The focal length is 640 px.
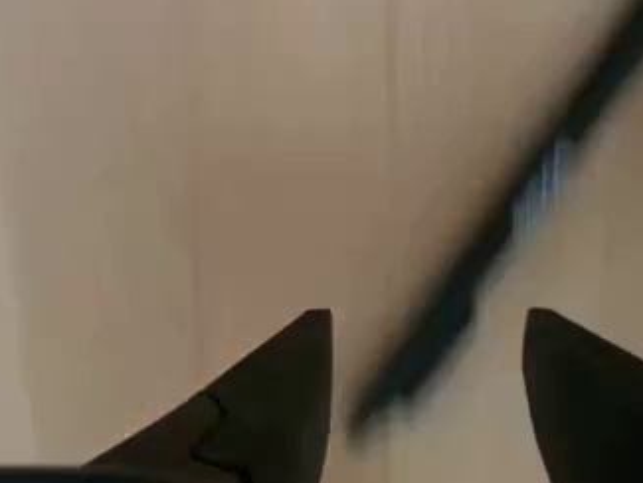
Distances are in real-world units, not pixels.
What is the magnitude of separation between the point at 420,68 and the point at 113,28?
0.069 m

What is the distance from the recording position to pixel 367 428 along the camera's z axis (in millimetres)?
164

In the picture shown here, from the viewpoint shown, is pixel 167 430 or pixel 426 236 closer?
pixel 167 430

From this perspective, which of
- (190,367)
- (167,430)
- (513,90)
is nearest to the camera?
(167,430)

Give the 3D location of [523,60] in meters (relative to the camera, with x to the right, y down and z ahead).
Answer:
(0.044, -0.039, 0.136)

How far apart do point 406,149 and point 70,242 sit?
0.279ft

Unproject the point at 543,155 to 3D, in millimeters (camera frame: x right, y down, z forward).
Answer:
(50, -19, 141)

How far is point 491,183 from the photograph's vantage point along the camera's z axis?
5.67 inches

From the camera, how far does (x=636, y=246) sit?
0.143 meters

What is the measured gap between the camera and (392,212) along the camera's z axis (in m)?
0.149

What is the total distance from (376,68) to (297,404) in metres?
0.084

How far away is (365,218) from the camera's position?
150 mm

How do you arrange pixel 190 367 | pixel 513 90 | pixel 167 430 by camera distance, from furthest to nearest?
pixel 190 367 → pixel 513 90 → pixel 167 430

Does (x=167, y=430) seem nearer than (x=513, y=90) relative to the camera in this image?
Yes

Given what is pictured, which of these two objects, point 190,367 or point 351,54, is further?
point 190,367

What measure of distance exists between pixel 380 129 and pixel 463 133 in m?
0.019

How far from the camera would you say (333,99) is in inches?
5.65

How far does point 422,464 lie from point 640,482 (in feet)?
0.323

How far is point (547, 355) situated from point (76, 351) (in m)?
0.122

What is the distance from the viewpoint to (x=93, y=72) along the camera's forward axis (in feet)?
0.487

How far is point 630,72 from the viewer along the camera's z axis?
133 mm

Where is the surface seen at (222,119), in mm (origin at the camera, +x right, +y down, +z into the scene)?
(-22, -28, 148)

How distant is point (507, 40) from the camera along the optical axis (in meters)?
0.135
